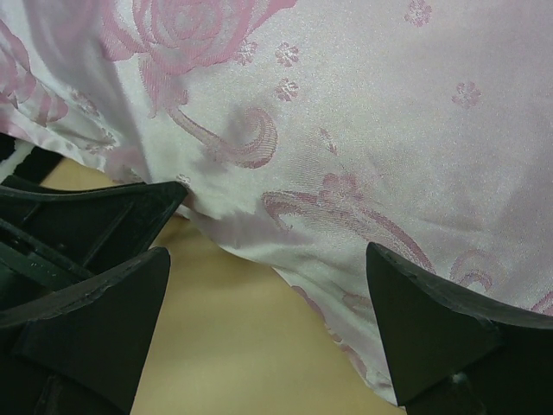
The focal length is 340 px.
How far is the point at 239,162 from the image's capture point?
0.637ft

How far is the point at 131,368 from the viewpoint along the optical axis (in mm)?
112

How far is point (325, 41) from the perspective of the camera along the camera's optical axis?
0.504 feet

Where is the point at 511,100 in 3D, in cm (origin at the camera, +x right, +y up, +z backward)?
(9.6, 4.5, -13.8)

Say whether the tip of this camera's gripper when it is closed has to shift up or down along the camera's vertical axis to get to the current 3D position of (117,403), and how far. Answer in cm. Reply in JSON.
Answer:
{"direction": "down", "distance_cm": 3.9}

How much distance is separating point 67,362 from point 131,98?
0.563ft

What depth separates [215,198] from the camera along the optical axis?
0.223 m

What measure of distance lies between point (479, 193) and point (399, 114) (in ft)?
0.162

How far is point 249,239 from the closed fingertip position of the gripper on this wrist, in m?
0.080

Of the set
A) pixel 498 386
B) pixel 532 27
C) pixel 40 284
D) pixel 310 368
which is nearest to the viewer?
pixel 498 386

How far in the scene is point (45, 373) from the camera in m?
0.072

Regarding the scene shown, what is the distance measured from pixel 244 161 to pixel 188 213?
7.8 centimetres

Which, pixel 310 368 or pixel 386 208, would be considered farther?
pixel 310 368

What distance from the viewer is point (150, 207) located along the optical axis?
221 mm

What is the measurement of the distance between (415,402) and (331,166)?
0.344ft

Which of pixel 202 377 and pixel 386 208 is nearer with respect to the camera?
pixel 386 208

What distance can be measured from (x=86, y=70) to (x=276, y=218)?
0.155 m

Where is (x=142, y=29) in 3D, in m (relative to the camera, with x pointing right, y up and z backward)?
(-0.075, 0.099, -0.185)

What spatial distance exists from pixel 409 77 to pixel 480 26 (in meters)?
0.031

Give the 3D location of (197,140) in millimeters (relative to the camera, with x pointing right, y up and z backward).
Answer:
(-48, 41, -202)

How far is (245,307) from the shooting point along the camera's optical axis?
1.094ft

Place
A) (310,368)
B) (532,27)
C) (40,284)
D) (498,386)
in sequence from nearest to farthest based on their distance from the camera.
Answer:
(498,386), (532,27), (40,284), (310,368)

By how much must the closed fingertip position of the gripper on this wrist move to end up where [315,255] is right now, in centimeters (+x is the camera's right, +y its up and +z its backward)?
(2.7, -0.7, -4.9)

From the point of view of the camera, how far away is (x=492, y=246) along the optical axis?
0.156 metres

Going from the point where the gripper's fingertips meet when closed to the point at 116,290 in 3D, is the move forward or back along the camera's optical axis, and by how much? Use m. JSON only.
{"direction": "back", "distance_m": 0.047}

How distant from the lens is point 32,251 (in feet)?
0.609

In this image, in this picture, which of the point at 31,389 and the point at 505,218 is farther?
the point at 505,218
